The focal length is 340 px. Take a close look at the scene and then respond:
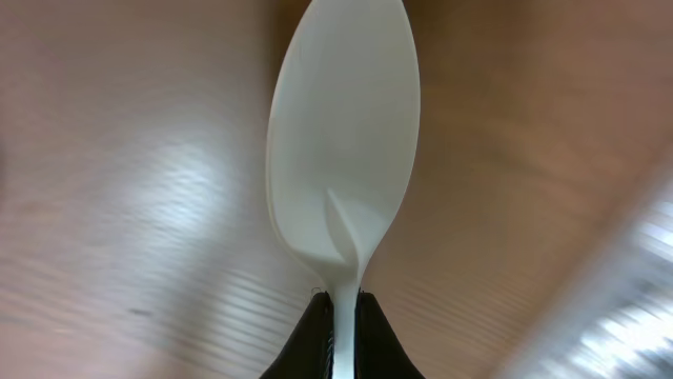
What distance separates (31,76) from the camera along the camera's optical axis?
128 mm

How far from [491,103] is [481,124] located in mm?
11

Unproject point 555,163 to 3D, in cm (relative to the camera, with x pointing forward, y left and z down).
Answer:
(18.4, -11.7, -1.4)

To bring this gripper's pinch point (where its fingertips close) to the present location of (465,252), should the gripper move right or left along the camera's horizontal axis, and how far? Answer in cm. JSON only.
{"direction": "right", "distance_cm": 7.3}

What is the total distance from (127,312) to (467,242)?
0.183 m

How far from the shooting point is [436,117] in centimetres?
16.3

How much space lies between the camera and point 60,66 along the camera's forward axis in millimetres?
129

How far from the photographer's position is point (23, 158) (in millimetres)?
138

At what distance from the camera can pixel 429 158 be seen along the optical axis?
0.557ft

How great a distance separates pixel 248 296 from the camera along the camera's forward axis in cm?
18.0

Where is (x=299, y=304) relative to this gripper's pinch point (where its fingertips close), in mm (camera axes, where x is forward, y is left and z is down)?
(92, 21, 29)

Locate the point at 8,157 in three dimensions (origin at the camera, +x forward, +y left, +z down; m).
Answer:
(0.137, 0.134, -0.013)

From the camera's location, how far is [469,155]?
17.3 centimetres

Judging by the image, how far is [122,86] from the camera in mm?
135

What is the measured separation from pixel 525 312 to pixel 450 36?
7.02 inches

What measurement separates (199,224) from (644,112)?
0.239 meters

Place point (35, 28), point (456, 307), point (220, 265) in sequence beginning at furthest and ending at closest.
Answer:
point (456, 307) > point (220, 265) > point (35, 28)

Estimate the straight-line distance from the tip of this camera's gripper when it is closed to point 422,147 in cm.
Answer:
9.9

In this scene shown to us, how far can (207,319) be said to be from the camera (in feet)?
0.591

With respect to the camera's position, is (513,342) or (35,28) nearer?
(35,28)

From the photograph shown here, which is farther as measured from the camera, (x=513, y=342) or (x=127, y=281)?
(x=513, y=342)

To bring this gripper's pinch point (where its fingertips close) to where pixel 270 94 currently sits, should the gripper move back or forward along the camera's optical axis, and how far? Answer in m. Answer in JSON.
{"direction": "forward", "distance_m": 0.051}

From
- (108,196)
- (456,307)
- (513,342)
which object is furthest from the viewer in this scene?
(513,342)

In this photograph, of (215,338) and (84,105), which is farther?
(215,338)

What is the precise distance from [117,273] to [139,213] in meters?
0.034

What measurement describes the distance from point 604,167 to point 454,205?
0.091 metres

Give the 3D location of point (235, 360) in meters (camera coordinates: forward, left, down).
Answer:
(0.193, 0.059, 0.097)
